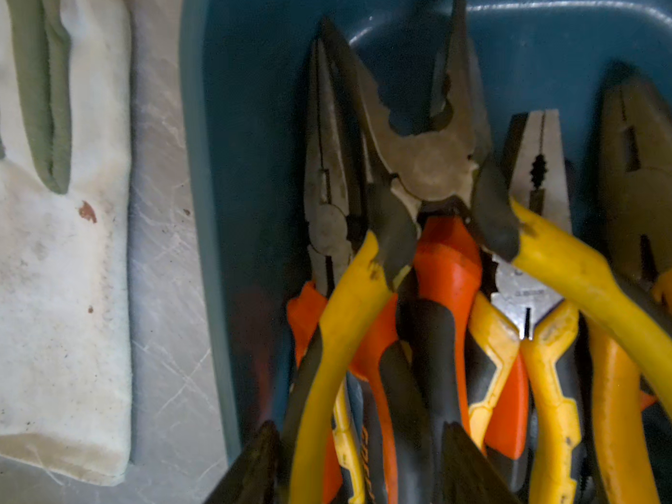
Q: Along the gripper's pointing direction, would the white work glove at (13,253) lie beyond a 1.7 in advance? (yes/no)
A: Yes.
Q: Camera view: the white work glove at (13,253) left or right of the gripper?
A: Left.
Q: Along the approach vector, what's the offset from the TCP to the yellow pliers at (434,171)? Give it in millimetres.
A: ~25 mm.
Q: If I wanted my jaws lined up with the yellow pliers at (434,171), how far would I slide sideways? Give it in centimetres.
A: 2.1 cm to the right.
